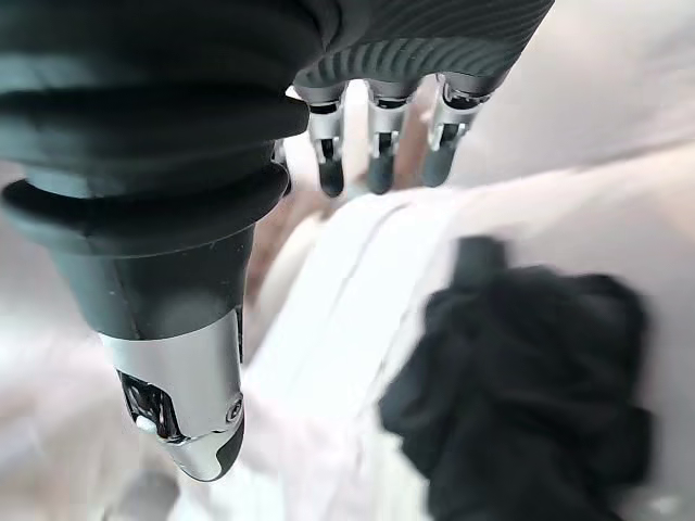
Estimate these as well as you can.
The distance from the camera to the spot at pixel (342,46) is 76 millimetres.
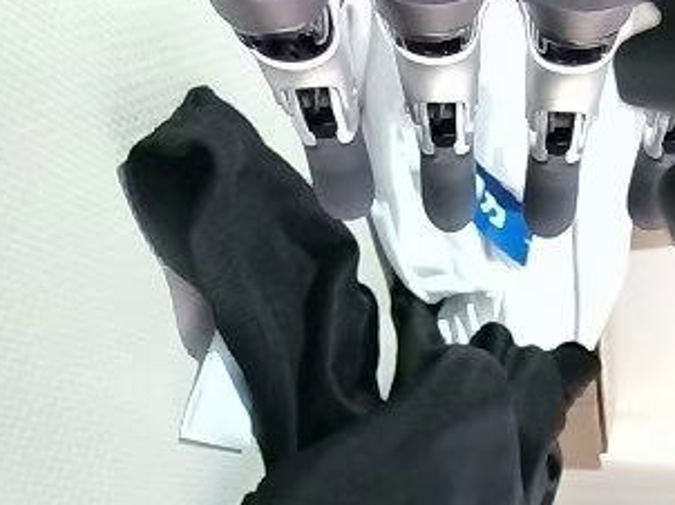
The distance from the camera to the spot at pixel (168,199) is 243 millimetres.
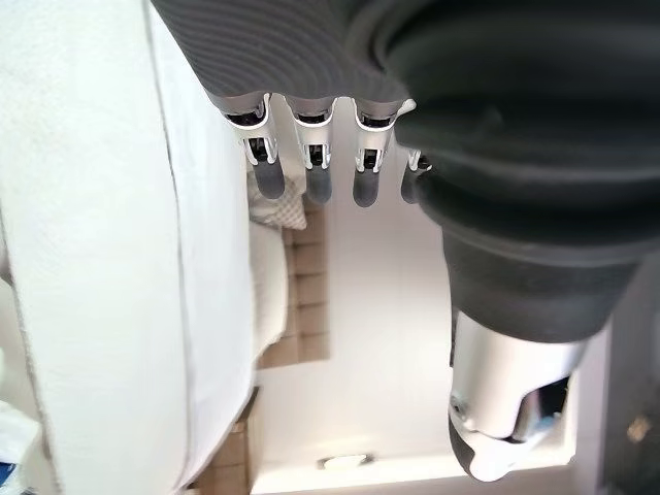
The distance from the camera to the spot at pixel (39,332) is 375 millimetres.
